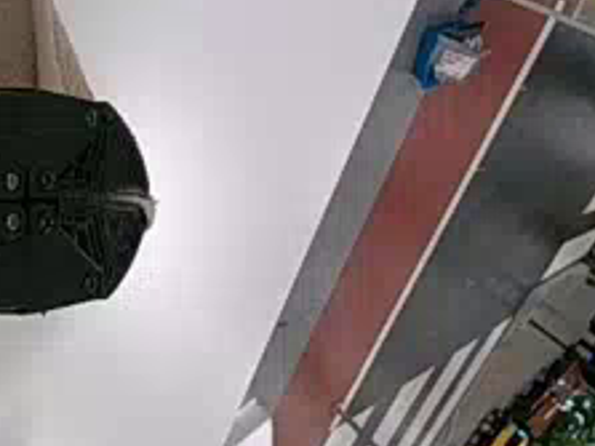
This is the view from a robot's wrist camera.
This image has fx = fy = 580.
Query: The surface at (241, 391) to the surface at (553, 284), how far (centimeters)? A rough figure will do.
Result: Somewhere around 709 cm.
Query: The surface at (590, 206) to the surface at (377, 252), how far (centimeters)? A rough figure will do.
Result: Somewhere around 435 cm.
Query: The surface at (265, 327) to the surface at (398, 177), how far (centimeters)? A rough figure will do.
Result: Somewhere around 202 cm.
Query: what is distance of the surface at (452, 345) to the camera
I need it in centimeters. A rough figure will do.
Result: Roughly 524 cm.
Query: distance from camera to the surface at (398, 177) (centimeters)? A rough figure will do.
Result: Maybe 270 cm.
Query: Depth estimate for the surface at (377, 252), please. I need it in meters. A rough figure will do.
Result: Somewhere near 3.01 m.
